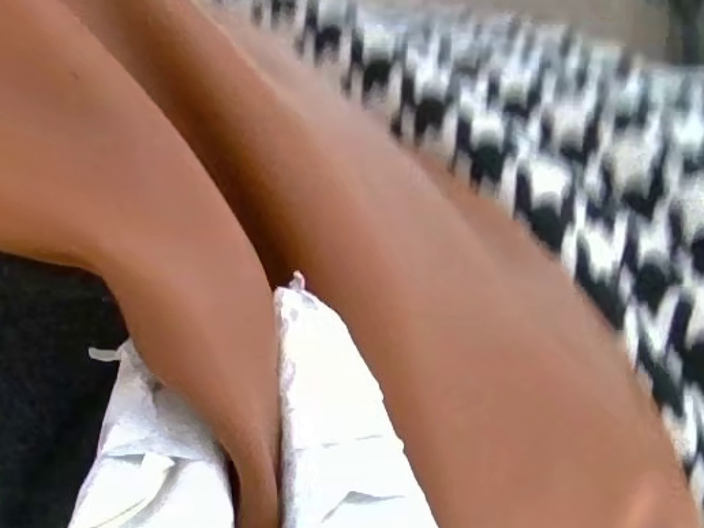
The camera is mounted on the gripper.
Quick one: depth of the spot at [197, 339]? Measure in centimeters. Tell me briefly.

11.1 cm.

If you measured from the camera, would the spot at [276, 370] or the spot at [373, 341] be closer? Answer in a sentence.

That would be the spot at [276, 370].

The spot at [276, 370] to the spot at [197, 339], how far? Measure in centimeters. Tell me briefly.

approx 1.3 cm

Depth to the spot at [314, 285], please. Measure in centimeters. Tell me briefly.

Close to 14.1 cm.

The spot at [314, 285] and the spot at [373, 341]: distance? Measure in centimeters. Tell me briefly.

About 1.3 cm.

